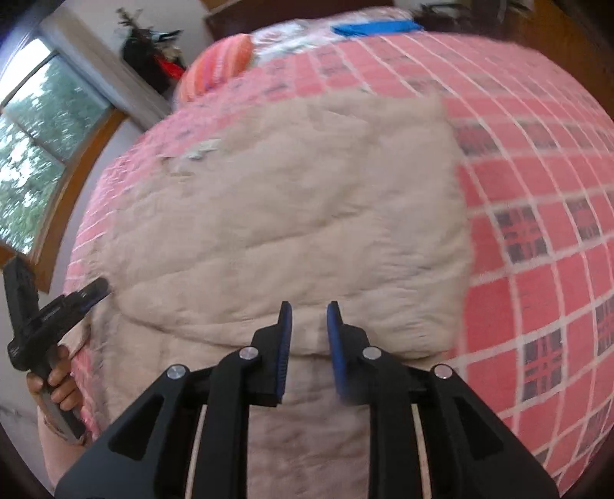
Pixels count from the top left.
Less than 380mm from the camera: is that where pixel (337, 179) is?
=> yes
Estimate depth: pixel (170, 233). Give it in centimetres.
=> about 23.9cm
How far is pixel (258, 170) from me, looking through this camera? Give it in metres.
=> about 0.216m
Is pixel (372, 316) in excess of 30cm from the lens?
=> no
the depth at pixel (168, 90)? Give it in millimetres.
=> about 1405mm
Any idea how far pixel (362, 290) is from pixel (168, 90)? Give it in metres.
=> about 2.293m
